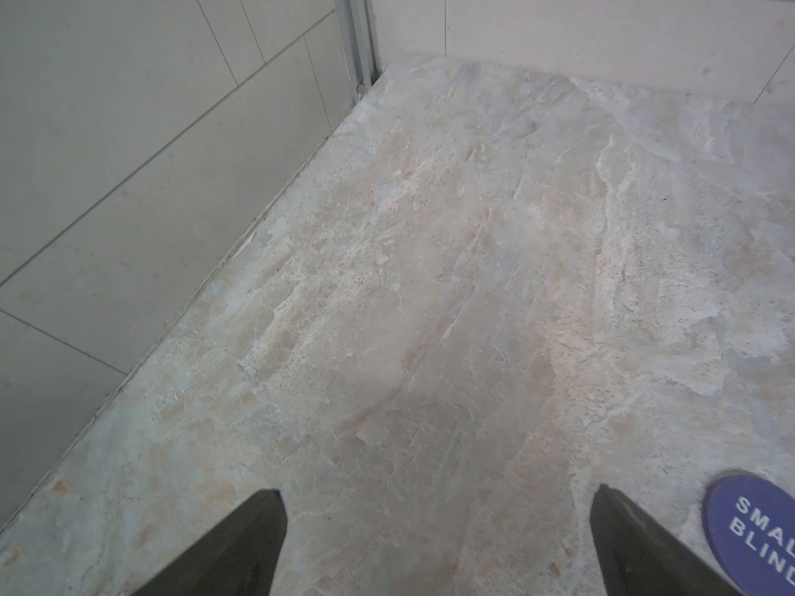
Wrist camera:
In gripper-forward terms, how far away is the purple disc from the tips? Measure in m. 0.024 meters.
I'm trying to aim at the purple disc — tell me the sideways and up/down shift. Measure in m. 0.140 meters to the right, 0.058 meters down.
